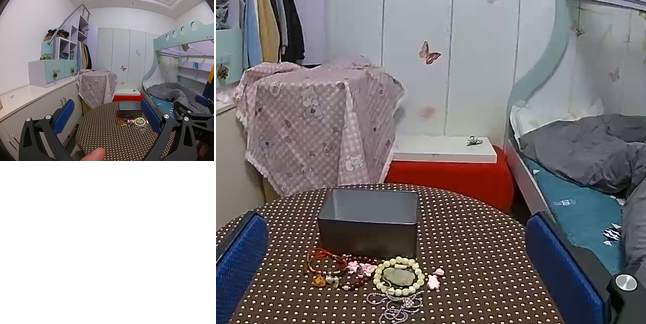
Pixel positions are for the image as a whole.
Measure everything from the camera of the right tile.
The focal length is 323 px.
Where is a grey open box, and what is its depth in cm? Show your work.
Location: (369, 223)
Edges: (317, 221), (417, 226)
Span in the image = √((417 - 317)² + (226 - 221)²) = 100 px
Actual span ≈ 14.0 cm
Depth = focal length · actual span / span in the image = 323 · 14.0 / 100 = 45.2 cm
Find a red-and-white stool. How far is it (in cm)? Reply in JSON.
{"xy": [448, 171], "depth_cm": 163.1}
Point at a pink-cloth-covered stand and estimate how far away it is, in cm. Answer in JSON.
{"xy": [317, 119], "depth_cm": 121.4}
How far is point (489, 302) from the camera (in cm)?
35.2
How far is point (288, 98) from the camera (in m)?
1.213
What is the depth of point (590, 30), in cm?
164.7
